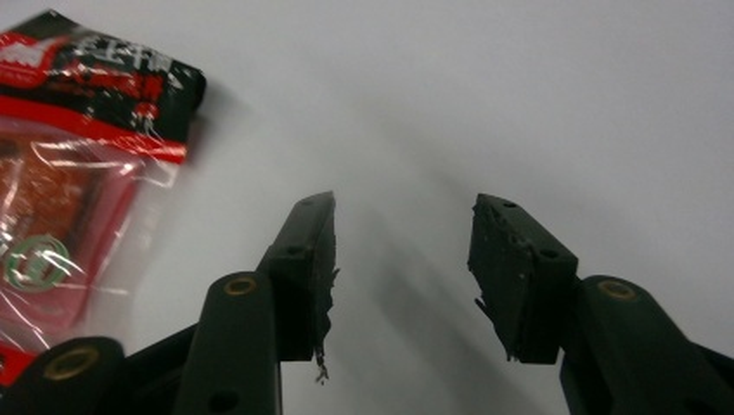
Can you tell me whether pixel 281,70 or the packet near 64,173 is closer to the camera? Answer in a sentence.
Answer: The packet near 64,173 is in front.
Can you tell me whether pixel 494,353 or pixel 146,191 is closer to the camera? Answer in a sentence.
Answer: Pixel 494,353 is in front.
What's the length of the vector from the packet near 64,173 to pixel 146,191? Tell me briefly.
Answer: Best guess: 0.027m.
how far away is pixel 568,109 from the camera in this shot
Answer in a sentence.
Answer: I'd say 0.162m.
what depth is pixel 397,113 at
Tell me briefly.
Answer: 0.164m, roughly.
